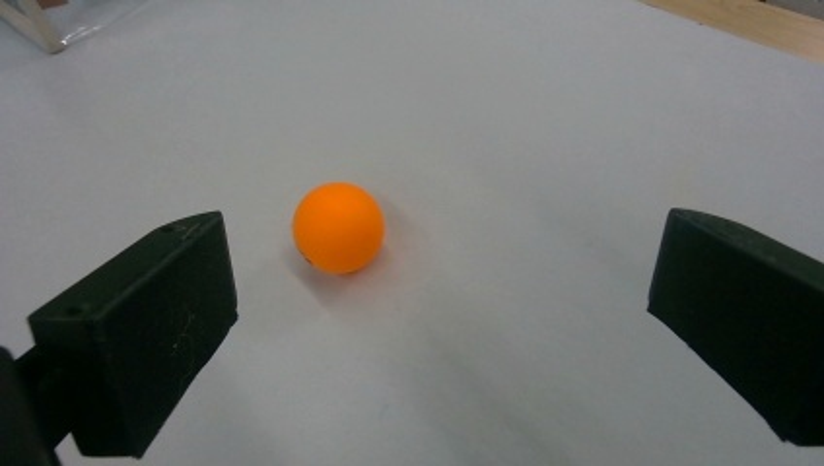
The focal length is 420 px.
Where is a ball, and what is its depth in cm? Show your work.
Position in the image: (337, 228)
Endpoints: (292, 229), (383, 229)
Apparent size = 383 - 292 = 91 px
Physical size ≈ 3.8 cm
Distance = focal length × physical size / apparent size = 420 × 3.8 / 91 = 17.5 cm
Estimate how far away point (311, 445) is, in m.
0.155
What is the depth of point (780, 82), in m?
0.250
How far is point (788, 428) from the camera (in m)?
0.064
